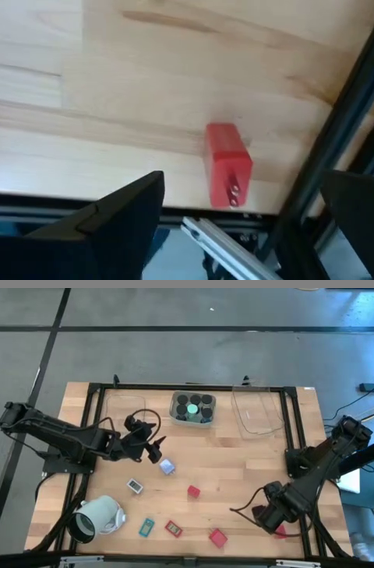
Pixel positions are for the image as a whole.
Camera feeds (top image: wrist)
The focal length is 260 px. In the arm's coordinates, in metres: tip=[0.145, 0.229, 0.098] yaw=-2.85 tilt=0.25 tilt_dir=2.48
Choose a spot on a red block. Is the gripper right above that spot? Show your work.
Red block: at (227, 165)
Spot straight below the gripper: (215, 89)
Error right in the image ≈ 0.002 m
Error up in the image ≈ -0.037 m
Image right, in the arm's axes = (cos(yaw), sin(yaw)) = (cos(-2.85), sin(-2.85)) = (-0.958, -0.287)
Image up, in the arm's axes = (-sin(yaw), cos(yaw)) = (0.287, -0.958)
Move = error right * image right + error up * image up = 0.002 * (-0.958, -0.287) + (-0.037) * (0.287, -0.958) = (-0.013, 0.035) m
Goal = tip + move = (0.145, 0.229) + (-0.013, 0.035) = (0.132, 0.264) m
Length of the move = sqrt((-0.013)^2 + 0.035^2) = 0.037 m
Lined up (within 0.02 m)? 0.037 >= 0.02, so no
